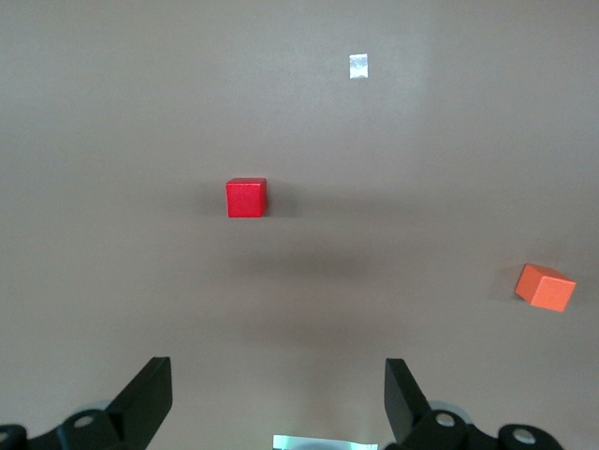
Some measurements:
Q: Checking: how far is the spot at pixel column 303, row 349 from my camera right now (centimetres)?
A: 62.1 cm.
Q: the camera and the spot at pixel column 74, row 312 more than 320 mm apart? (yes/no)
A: Yes.
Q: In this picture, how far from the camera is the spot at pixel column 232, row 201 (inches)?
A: 19.9 in.
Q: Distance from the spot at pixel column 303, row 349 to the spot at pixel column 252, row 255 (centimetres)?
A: 18.8 cm.
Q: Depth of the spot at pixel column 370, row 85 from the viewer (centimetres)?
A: 49.8 cm.
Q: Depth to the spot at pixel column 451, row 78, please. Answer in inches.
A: 19.3 in.
